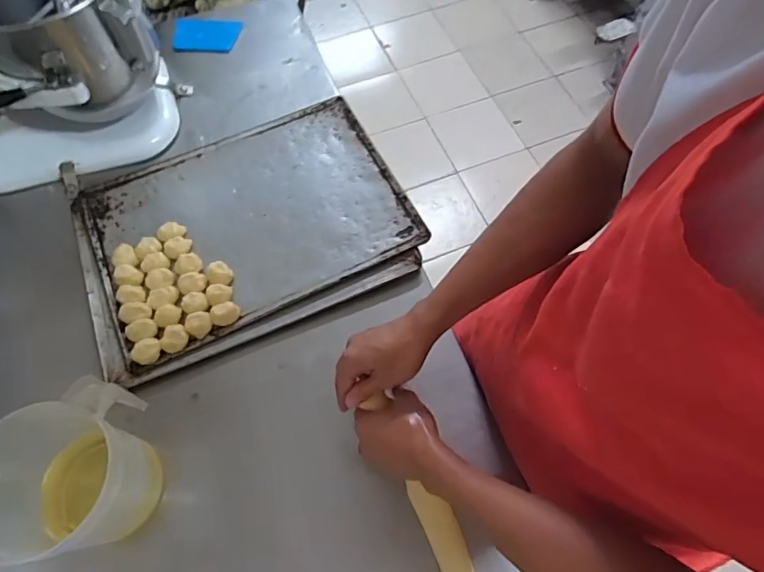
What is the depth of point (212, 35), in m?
0.924
